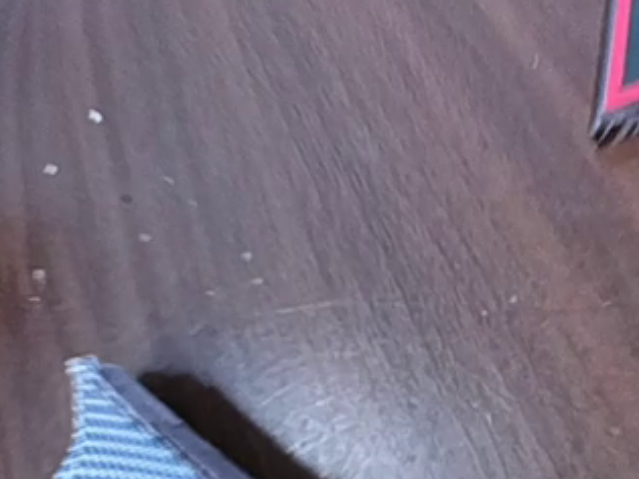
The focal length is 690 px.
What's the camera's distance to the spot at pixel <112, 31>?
about 213 millimetres
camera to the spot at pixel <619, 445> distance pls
about 113 millimetres
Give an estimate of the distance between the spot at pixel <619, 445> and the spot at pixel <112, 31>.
about 189 millimetres
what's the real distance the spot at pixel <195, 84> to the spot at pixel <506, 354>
about 112 millimetres
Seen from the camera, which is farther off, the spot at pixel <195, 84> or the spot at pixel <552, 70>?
the spot at pixel <195, 84>
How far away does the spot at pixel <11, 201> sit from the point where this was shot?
about 212 millimetres
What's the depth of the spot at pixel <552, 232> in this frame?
about 130 millimetres
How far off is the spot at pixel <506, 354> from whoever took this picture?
about 127 millimetres
